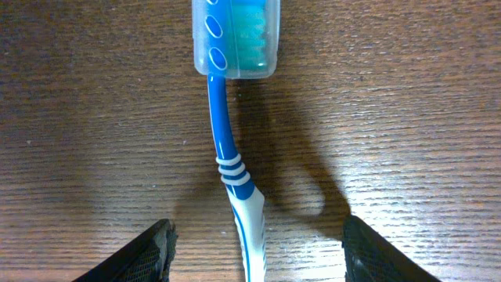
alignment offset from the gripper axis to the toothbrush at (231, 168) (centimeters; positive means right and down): (-0.5, -2.8)
